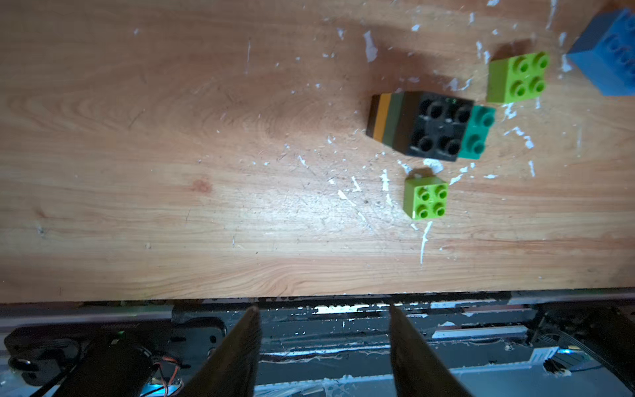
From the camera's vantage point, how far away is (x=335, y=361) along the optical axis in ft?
0.934

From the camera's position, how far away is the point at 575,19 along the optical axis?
183 millimetres

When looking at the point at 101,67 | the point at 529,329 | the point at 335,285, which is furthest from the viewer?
the point at 529,329

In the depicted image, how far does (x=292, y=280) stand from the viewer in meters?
0.236

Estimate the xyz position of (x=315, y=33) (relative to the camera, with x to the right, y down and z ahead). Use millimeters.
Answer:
(-4, -110, 164)

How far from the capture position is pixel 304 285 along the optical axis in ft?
0.785

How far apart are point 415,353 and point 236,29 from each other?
0.200 metres

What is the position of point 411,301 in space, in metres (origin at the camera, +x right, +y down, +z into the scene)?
(0.111, 0.125, 0.272)

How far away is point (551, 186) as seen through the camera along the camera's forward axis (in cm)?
23.5

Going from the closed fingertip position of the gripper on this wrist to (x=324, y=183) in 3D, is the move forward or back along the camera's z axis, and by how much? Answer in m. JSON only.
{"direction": "forward", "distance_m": 0.109}

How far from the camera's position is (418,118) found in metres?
0.116

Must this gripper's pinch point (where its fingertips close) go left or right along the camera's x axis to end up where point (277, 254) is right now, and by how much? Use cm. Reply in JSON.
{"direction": "left", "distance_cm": 4.3}

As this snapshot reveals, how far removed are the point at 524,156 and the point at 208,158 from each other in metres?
0.296

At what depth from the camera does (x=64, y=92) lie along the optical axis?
0.521 feet

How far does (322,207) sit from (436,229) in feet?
0.410

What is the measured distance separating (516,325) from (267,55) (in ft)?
1.433

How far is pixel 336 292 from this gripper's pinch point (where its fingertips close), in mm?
162

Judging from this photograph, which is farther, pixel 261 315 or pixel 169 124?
pixel 261 315

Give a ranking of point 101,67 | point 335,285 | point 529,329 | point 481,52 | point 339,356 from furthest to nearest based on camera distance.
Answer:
point 529,329 → point 339,356 → point 335,285 → point 481,52 → point 101,67

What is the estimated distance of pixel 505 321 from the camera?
30.3 centimetres

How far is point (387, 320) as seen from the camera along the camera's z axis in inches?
10.88

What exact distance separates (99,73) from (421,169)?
0.872 feet

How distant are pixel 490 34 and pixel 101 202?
0.347 m

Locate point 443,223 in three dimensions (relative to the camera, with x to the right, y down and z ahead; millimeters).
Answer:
(128, 30, 234)

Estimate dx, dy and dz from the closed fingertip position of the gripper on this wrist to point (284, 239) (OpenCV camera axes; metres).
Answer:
(-0.036, -0.008, 0.123)

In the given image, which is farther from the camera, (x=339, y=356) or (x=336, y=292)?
(x=339, y=356)
